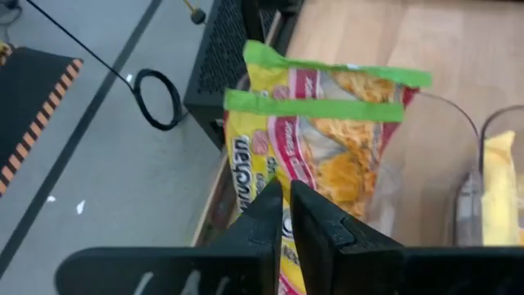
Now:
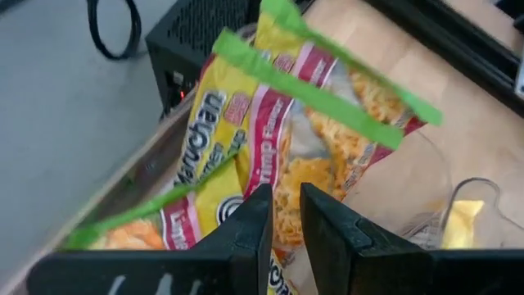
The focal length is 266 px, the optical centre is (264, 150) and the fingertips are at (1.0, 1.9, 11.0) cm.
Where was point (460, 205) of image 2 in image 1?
[491, 141]
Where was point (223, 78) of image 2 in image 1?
[240, 124]
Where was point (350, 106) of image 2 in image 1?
[347, 102]
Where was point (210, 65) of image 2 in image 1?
[227, 120]
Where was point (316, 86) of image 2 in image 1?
[312, 98]
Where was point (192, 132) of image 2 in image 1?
[236, 172]
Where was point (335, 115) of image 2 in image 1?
[337, 114]
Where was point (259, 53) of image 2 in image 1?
[259, 94]
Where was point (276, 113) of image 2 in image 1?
[289, 133]
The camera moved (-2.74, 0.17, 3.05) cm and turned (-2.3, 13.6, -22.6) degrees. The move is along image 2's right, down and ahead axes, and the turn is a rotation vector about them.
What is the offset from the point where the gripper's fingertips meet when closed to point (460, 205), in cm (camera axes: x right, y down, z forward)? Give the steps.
Same point in image 1: (491, 141)
Lens distortion: small
Corrected for the turn = (491, 141) rotated by (2.3, -13.6, 22.6) degrees = (390, 196)
Parallax in x = 390 - 460 = -70 px
Pixels from centre = 390 - 264 = 126 px
Depth = (focal length * move right - pixels from centre * move ahead) / parallax = (266 * (-2.74) - 126 * 3.05) / (-70) = (-728.84 - 384.3) / (-70) = -1113.14 / (-70) = 15.9 cm
Right of the camera ~ 11.9 cm
Down from the camera ~ 3.3 cm
From the fingertips = (right, down, depth) - fingertips = (11.9, 3.3, 15.9) - (1.0, 1.9, 11.0) = (10.9, 1.4, 4.9) cm
Between the fingers? no
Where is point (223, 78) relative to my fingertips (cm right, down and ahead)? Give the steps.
Same point in image 1: (240, 124)
Lens distortion: small
Corrected for the turn = (240, 124) rotated by (2.3, -13.6, 22.6) degrees = (190, 92)
Parallax in x = 190 - 223 = -33 px
Pixels from centre = 190 - 264 = -74 px
Depth = (focal length * move right - pixels from centre * move ahead) / parallax = (266 * (-2.74) - (-74) * 3.05) / (-33) = (-728.84 - (-225.7)) / (-33) = -503.14 / (-33) = 15.2 cm
Right of the camera = (x - centre x) * depth / focal length = (223 - 264) * 15.2 / 266 = -2.3 cm
Down from the camera = (y - centre y) * depth / focal length = (78 - 150) * 15.2 / 266 = -4.1 cm
From the fingertips = (right, down, depth) - fingertips = (-2.3, -4.1, 15.2) - (1.0, 1.9, 11.0) = (-3.3, -6.0, 4.2) cm
Between the fingers? no
